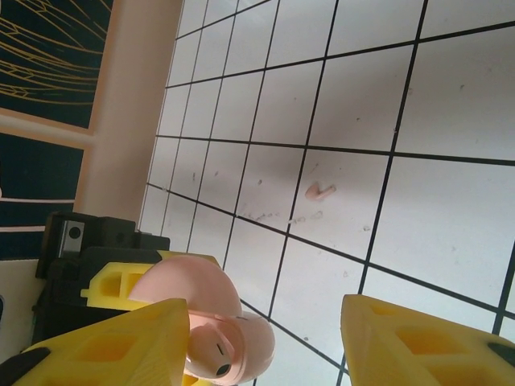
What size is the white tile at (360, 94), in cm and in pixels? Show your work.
Actual span ≈ 9.4 cm
Edges: (349, 147), (369, 53)
Span in pixels = √((369 − 349)² + (147 − 53)²) = 96 px
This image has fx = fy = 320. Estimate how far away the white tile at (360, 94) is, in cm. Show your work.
Depth = focal length × actual span ÷ span in pixels = 320 × 9.4 ÷ 96 = 31.3 cm
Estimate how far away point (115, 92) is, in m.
0.66
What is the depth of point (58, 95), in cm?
60.0
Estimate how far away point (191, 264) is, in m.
0.11
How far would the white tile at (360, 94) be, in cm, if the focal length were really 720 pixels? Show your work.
Depth = focal length × actual span ÷ span in pixels = 720 × 9.4 ÷ 96 = 70.5 cm
